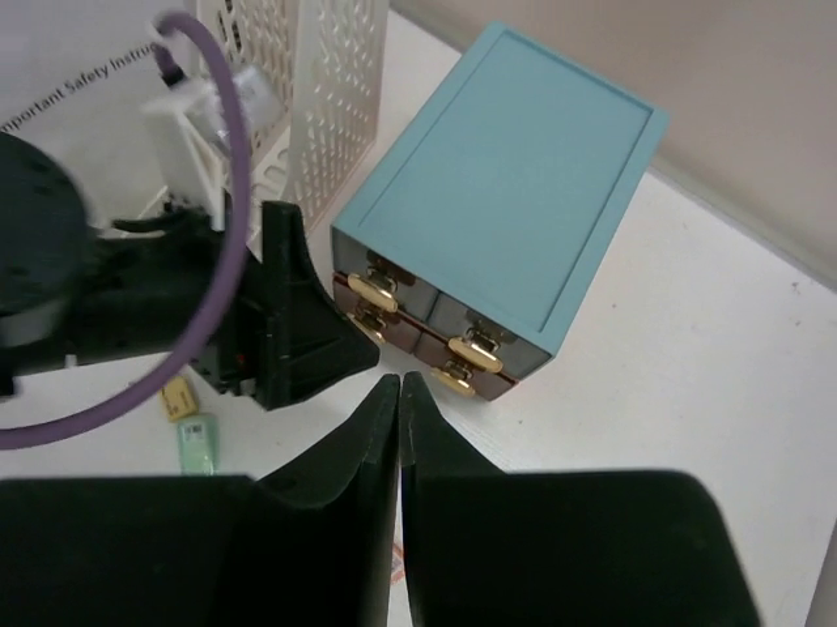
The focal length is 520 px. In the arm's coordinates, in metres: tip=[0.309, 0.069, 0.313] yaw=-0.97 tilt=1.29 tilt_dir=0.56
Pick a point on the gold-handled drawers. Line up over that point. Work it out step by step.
Gold-handled drawers: at (419, 333)
Where the gripper would land: (360, 487)
Gap right in the image ~ 0.037 m
Gap up in the image ~ 0.105 m
Image right, in the arm's axes = (cos(yaw), sin(yaw)) = (cos(-0.97), sin(-0.97)) = (0.565, -0.825)
Image up, in the arm's axes = (-sin(yaw), cos(yaw)) = (0.825, 0.565)
Move = gap right * image right + gap up * image up = 0.037 * (0.565, -0.825) + 0.105 * (0.825, 0.565) = (0.108, 0.029) m
New position = tip + move = (0.309, 0.069) + (0.108, 0.029) = (0.417, 0.098) m
Length of the move = sqrt(0.108**2 + 0.029**2) = 0.112 m
Lined up to begin with (within 0.02 m)? 0.112 >= 0.02, so no
